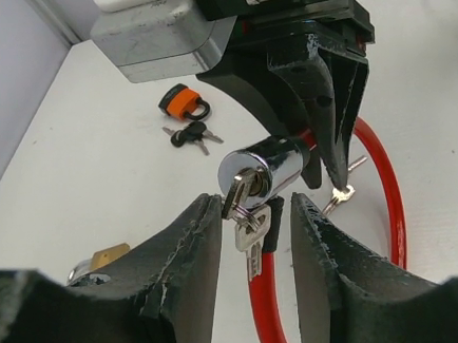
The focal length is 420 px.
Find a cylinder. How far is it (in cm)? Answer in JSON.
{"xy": [277, 157], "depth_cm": 18.2}
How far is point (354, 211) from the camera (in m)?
0.378
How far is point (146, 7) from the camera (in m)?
0.130
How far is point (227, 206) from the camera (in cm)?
15.9
